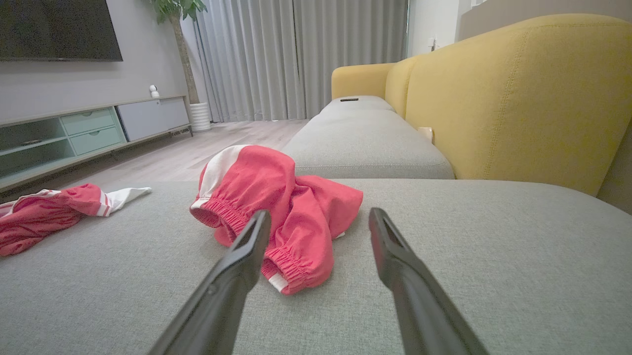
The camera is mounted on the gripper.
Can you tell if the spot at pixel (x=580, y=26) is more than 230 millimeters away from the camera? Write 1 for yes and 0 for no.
1
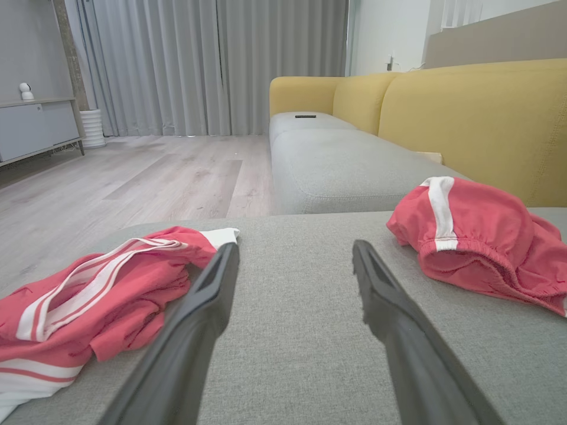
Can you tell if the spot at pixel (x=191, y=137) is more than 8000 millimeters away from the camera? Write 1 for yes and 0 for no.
0
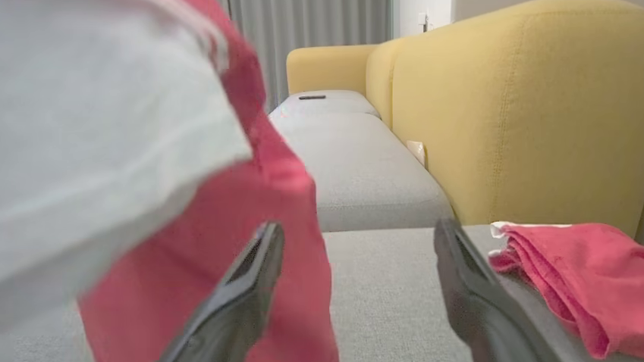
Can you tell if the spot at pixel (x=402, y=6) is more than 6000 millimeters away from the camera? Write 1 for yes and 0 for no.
0
